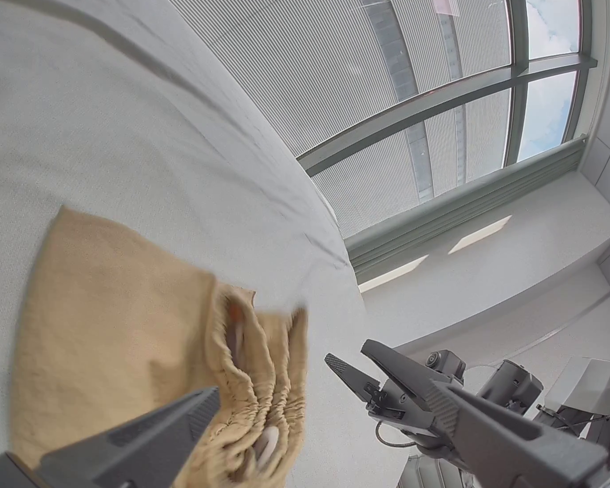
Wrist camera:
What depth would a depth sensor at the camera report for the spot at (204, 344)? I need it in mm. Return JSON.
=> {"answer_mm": 190}
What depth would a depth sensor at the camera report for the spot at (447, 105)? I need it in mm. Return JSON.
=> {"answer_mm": 1091}
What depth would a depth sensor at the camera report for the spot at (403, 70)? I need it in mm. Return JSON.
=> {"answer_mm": 1044}
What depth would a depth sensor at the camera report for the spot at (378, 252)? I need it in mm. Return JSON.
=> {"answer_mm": 1826}
